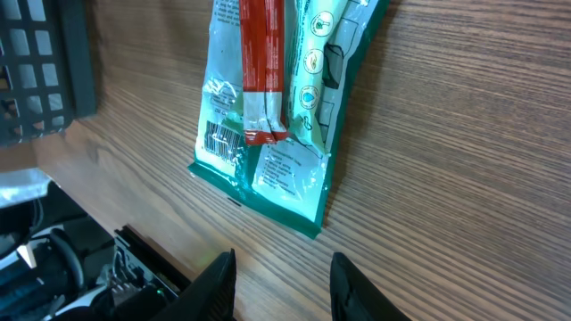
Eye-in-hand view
Is the barcode @ (220,138) on the gripper's right or left side?
1. right 2. left
2. left
What's the horizontal offset of the packet @ (272,176) from the tool tip in this view in m? A rough figure will do.
0.01 m to the left.
